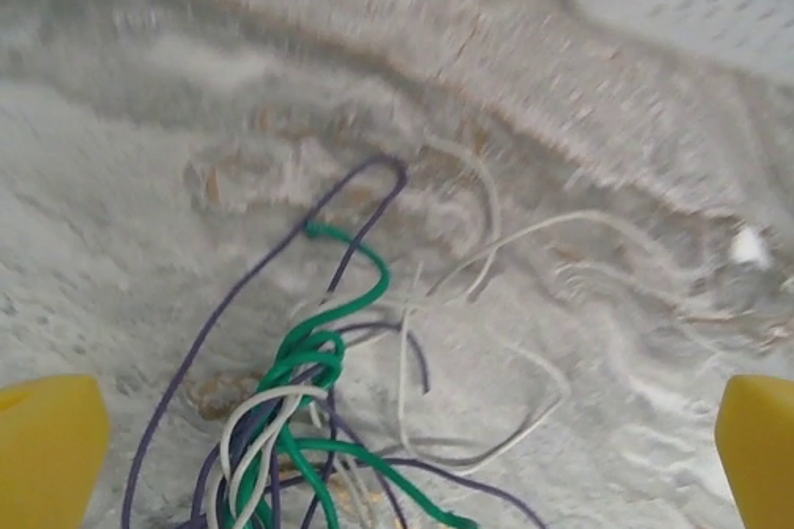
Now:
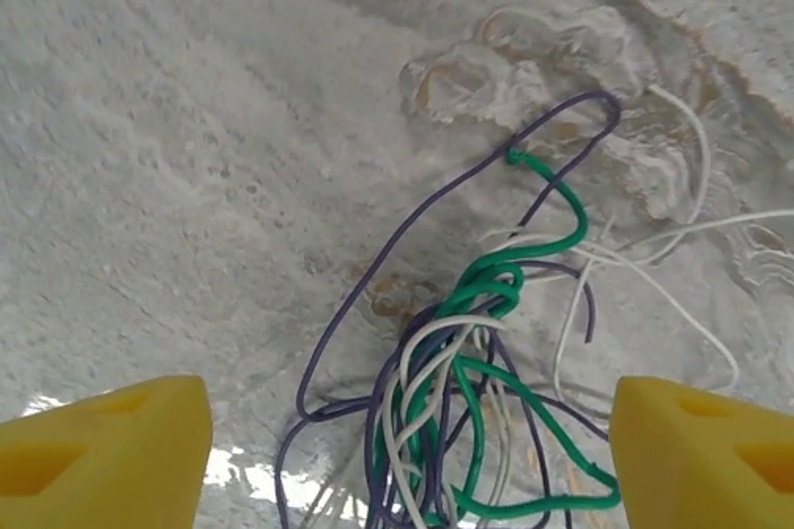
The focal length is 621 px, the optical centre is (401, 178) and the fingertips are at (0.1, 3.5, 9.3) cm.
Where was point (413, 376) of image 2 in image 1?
[237, 463]
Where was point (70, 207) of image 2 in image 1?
out of view
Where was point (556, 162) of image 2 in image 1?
[356, 227]
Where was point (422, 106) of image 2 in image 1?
[213, 200]
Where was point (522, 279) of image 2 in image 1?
[344, 345]
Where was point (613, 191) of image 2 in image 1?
[417, 242]
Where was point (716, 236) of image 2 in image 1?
[521, 264]
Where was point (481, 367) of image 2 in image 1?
[324, 445]
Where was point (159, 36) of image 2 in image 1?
out of view
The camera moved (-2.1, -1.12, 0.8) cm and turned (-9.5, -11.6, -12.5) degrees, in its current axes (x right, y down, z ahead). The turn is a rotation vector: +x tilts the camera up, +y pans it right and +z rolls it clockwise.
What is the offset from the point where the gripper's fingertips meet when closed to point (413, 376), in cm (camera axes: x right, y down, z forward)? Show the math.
In image 1: (237, 463)
Lens distortion: small
Without the rotation = (237, 463) rotated by (9.5, 11.6, 12.5) degrees = (329, 314)
Shift in x = 329 − 413 = -84 px
Pixels from centre = 329 − 401 = -72 px
Depth = (focal length × move right − pixels from centre × move ahead) ÷ shift = (621 × (-2.1) − (-72) × 0.8) ÷ (-84) = (-1304.1 − (-57.6)) ÷ (-84) = -1246.5 ÷ (-84) = 14.8 cm
Right of the camera = (x − centre x) × depth ÷ focal length = (413 − 401) × 14.8 ÷ 621 = 0.3 cm
Down from the camera = (y − centre y) × depth ÷ focal length = (376 − 178) × 14.8 ÷ 621 = 4.7 cm
From the fingertips = (right, down, depth) − fingertips = (0.3, 4.7, 14.8) − (0.1, 3.5, 9.3) = (0.2, 1.2, 5.5) cm
Would the fingertips close on that exact spot? no
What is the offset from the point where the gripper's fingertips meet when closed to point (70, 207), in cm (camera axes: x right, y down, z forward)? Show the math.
In image 1: out of view, so can't triangulate
Depth ≈ 16.1 cm
Right of the camera = (x − centre x) × depth ÷ focal length = (70 − 401) × 16.1 ÷ 621 = -8.6 cm
Down from the camera = (y − centre y) × depth ÷ focal length = (207 − 178) × 16.1 ÷ 621 = 0.8 cm
From the fingertips = (right, down, depth) − fingertips = (-8.6, 0.8, 16.1) − (0.1, 3.5, 9.3) = (-8.7, -2.7, 6.8) cm
Would the fingertips close on that exact spot? no
